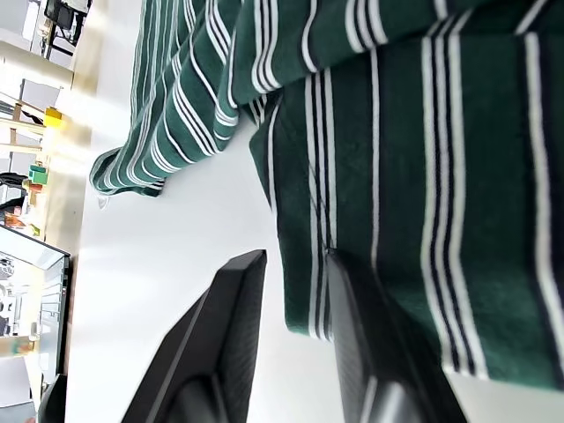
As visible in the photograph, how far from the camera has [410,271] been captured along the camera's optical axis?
8.4cm

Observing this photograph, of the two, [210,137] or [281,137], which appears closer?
[281,137]

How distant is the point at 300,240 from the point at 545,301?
74 mm

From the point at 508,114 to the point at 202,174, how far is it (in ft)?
0.53

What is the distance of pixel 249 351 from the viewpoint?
0.238 feet

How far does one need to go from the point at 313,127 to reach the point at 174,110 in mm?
105

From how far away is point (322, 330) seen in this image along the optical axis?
0.10 m

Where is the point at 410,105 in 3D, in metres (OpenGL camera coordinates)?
(0.039, 0.039, -0.085)

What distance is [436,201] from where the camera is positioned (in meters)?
0.08

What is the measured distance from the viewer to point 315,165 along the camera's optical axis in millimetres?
105

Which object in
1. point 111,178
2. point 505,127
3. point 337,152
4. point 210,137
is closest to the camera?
point 505,127

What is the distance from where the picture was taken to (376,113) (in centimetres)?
9.0

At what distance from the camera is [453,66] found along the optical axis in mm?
77

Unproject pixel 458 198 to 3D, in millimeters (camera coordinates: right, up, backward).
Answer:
(49, 9, -77)

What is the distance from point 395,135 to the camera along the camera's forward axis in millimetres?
88

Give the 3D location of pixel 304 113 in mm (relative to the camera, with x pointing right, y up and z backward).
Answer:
(6, 46, -106)

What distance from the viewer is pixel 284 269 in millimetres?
113

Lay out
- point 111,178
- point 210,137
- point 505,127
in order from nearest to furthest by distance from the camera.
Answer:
1. point 505,127
2. point 210,137
3. point 111,178

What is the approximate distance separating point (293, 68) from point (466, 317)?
4.08 inches

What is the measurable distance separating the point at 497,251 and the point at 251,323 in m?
0.07

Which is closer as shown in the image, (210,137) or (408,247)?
(408,247)

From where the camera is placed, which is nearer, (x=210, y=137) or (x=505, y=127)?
(x=505, y=127)
